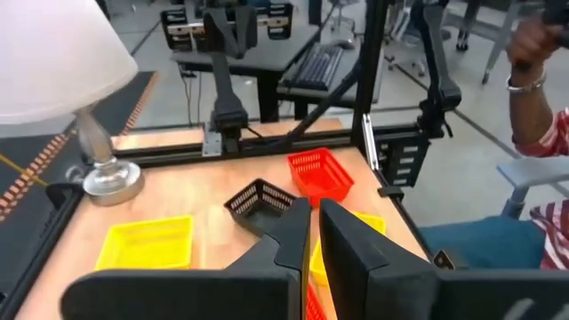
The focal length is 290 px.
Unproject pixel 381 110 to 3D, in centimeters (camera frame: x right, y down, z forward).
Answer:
(90.9, -49.9, 275.3)

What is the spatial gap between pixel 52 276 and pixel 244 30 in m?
0.55

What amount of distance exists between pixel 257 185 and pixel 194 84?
2.83m

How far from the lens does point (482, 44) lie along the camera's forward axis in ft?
14.58

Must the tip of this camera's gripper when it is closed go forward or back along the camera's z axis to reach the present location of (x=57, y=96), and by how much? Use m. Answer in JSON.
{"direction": "forward", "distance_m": 0.335}

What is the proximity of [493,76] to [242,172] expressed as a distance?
3957 millimetres

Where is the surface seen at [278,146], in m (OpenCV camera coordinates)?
(-0.023, -0.046, 0.806)

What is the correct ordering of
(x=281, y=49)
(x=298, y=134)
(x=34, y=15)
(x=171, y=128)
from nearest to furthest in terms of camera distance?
(x=34, y=15) → (x=298, y=134) → (x=281, y=49) → (x=171, y=128)

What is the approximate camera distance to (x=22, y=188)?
6.177 ft

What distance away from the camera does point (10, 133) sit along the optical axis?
2480 millimetres

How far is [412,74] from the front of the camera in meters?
3.50

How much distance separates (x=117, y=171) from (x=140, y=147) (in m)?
0.18

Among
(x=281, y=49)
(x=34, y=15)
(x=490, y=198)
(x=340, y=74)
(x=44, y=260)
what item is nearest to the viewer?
(x=34, y=15)

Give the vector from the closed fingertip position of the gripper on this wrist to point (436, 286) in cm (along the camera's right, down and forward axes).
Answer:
(0.9, -0.3, -7.3)

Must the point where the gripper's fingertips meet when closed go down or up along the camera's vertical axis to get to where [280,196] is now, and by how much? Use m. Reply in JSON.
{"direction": "down", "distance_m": 0.055}

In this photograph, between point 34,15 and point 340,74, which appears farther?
point 340,74

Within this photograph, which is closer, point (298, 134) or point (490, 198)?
point (298, 134)

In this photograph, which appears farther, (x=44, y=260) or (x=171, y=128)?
(x=171, y=128)

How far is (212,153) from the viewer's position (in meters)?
0.79

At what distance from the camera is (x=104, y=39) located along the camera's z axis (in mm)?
492

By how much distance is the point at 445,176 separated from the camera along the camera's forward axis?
2024 millimetres

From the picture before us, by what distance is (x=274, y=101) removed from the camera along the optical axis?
3.404ft

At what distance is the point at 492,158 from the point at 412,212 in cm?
97.5

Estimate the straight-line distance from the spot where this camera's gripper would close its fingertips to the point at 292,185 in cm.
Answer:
60.5

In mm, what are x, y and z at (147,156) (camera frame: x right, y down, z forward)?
(-379, -16, 779)

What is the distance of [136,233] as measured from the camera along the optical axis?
0.55 metres

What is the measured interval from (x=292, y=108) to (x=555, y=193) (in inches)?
76.19
